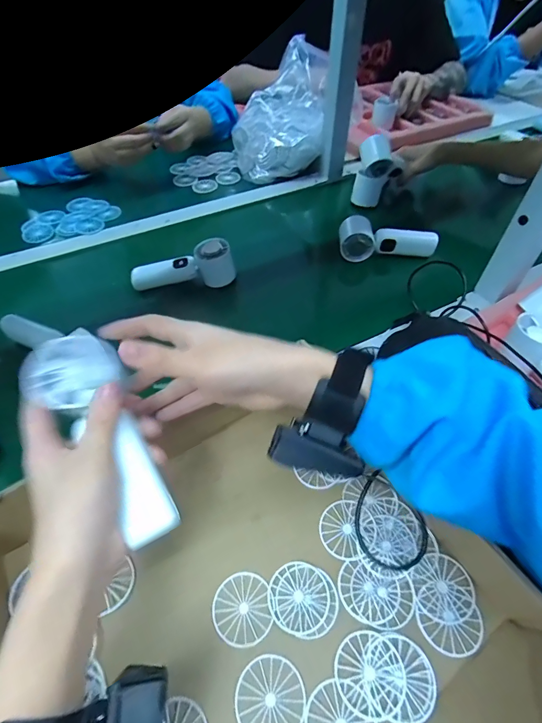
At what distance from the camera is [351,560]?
324 millimetres

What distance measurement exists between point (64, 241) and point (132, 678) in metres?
0.672

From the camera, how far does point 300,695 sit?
272 mm

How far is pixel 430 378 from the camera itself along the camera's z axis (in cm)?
23.6

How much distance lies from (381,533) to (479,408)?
0.554ft

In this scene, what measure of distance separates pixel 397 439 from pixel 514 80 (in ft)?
5.015

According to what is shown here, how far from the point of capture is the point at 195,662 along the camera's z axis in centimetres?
32.6

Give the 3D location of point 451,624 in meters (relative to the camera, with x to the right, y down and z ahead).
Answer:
(0.143, 0.209, 0.293)

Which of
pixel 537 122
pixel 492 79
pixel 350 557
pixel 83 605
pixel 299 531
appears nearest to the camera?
pixel 83 605

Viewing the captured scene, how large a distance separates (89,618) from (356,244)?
565 millimetres

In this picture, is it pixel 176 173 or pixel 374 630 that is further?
pixel 176 173

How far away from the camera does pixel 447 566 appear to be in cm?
32.0

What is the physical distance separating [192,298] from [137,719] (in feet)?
1.800

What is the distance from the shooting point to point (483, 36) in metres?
1.019

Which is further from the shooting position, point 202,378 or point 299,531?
point 299,531

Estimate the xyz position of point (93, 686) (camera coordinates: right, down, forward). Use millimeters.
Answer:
(-133, 243, 275)

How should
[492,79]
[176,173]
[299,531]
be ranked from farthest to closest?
[492,79], [176,173], [299,531]

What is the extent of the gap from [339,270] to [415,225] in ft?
0.628

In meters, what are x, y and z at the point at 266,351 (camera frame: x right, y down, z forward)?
(-0.003, -0.007, 0.256)

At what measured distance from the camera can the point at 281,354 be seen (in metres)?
0.258

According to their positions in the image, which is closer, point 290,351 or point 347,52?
point 290,351

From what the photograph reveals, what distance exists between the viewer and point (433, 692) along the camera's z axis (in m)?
0.268

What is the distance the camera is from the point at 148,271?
562 mm
